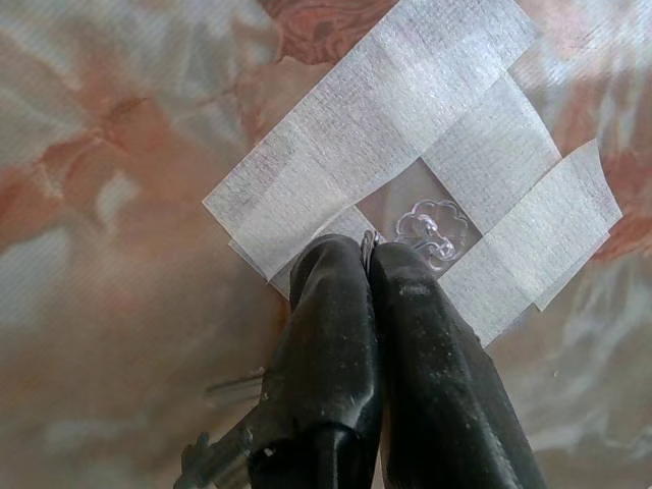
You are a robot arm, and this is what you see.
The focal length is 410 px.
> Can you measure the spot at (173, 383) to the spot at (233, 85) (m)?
I get 0.086 m.
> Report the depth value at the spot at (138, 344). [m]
Somewhere near 0.116 m.
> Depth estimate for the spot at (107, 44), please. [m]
0.094 m from the camera.
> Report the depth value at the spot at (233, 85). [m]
Approximately 0.102 m.
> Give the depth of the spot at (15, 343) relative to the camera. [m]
The depth is 0.110 m.
